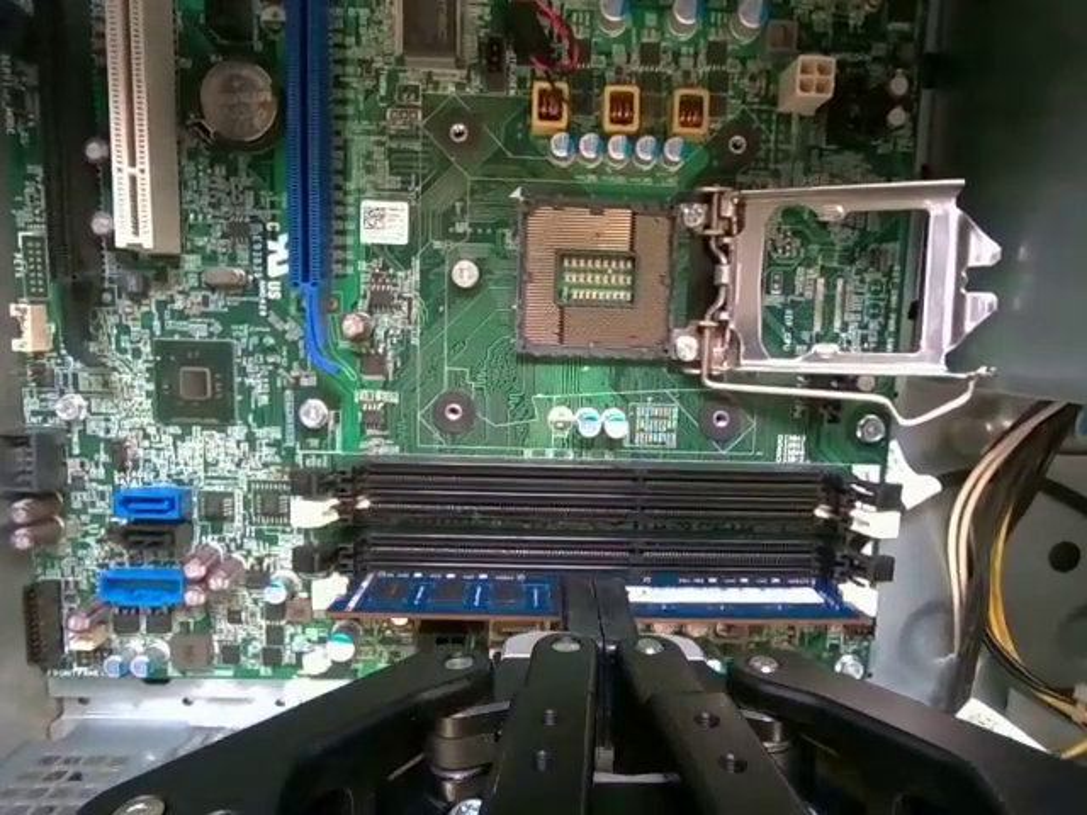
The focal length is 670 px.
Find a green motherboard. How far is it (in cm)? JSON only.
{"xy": [442, 372], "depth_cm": 18.7}
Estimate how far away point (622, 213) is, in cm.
18.2
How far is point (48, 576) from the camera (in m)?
0.190
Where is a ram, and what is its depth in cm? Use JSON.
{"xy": [452, 596], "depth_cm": 17.6}
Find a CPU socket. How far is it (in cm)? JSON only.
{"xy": [597, 274], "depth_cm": 18.4}
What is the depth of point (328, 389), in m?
0.187
